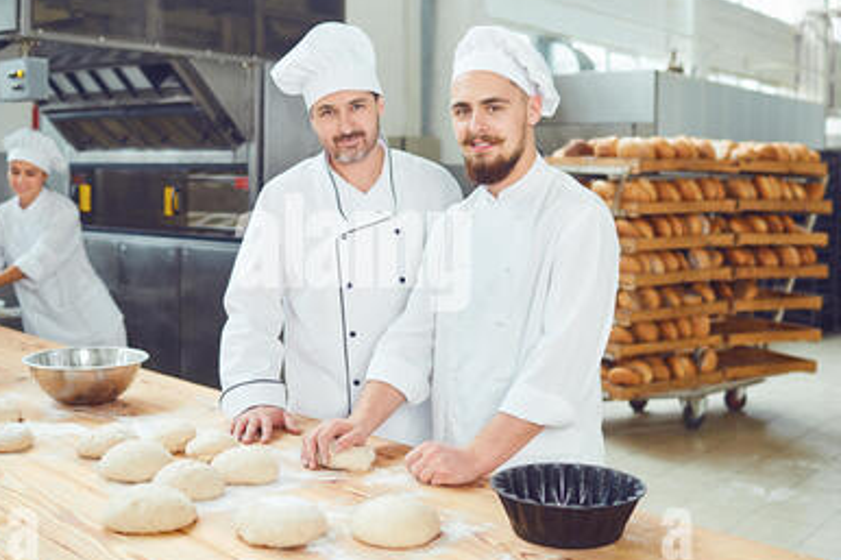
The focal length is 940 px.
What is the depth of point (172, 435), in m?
1.76
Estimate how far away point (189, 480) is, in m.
1.49
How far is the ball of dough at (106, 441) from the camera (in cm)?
170.3
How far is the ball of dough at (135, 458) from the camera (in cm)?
158.6
